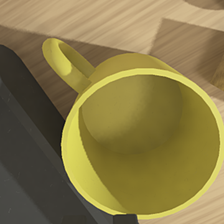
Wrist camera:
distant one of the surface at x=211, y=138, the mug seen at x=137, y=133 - the mug seen at x=137, y=133
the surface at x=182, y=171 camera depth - 192 millimetres
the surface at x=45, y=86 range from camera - 236 millimetres
